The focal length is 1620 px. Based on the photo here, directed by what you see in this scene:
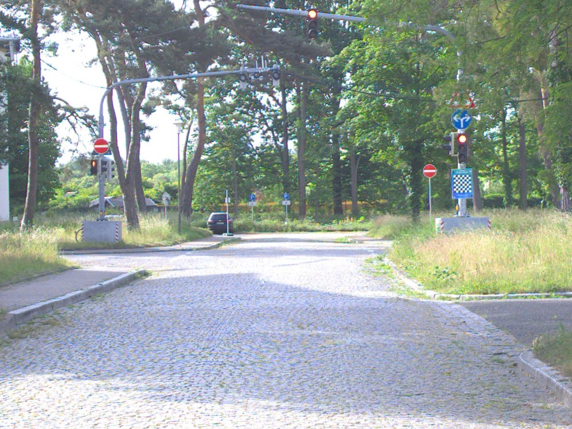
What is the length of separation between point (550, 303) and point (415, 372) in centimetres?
1007

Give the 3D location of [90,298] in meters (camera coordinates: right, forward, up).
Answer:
(-3.34, 27.67, -1.43)

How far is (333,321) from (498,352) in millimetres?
4128

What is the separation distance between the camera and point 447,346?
1776 cm

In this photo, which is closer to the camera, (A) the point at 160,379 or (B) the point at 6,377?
(A) the point at 160,379

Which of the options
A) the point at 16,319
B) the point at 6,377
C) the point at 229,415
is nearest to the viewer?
the point at 229,415

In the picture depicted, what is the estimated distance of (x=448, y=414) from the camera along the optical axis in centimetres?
1196

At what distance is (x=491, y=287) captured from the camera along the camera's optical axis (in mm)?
27408

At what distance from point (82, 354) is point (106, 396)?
4.14 metres

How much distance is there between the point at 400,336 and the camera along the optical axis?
1873 cm

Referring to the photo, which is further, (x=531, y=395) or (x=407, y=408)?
(x=531, y=395)

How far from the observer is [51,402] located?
12.9m

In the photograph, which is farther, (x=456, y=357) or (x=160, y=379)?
(x=456, y=357)

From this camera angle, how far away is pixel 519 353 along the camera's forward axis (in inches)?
678

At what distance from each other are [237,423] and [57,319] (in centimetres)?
1241

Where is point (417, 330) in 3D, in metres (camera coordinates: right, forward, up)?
(1.61, 19.88, -1.42)

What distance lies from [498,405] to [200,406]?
2.34 m

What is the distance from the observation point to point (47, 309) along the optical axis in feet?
77.4

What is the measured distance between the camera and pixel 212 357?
16192 mm

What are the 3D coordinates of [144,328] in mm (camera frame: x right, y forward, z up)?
(-1786, 20403, -1430)

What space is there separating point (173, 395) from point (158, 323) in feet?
26.9

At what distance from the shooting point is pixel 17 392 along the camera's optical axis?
44.8 feet

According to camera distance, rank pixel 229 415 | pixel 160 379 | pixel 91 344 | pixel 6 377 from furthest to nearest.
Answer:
pixel 91 344 > pixel 6 377 > pixel 160 379 > pixel 229 415
